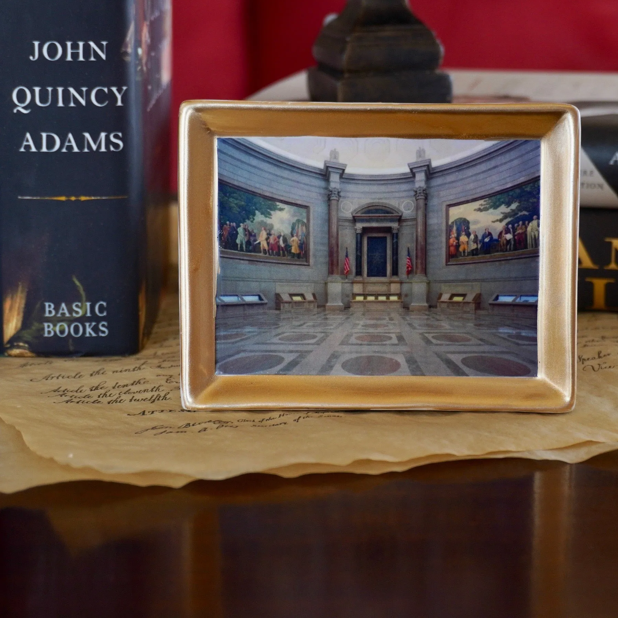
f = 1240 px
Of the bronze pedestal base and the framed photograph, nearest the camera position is the framed photograph.
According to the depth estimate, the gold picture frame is 39.9 cm from the camera.
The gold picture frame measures 12.6 cm across.
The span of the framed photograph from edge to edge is 12.7 cm.
